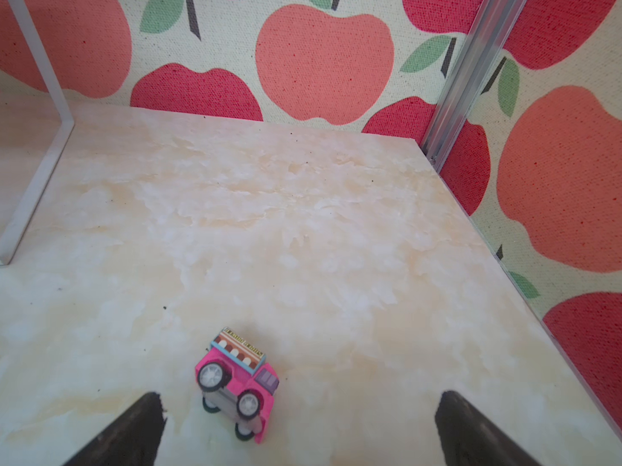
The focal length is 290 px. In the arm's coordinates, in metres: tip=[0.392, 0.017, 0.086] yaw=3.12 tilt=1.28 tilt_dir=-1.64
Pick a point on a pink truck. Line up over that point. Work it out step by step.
Pink truck: at (237, 380)
Spot straight below the gripper: (275, 462)
Offset right in the picture ≈ -0.024 m
Offset up in the picture ≈ 0.026 m
Picture right, in the arm's axes = (cos(yaw), sin(yaw)) = (cos(3.12), sin(3.12)) = (-1.000, 0.022)
Picture up, in the arm's axes = (-sin(yaw), cos(yaw)) = (-0.022, -1.000)
Move = offset right · picture right + offset up · picture up = -0.024 · (-1.000, 0.022) + 0.026 · (-0.022, -1.000) = (0.023, -0.027) m
New position = tip + move = (0.392, 0.017) + (0.023, -0.027) = (0.415, -0.010) m
Distance to move = √(0.023² + (-0.027)²) = 0.035 m
Lined up before the move (within 0.02 m)? 0.035 ≥ 0.02, so no
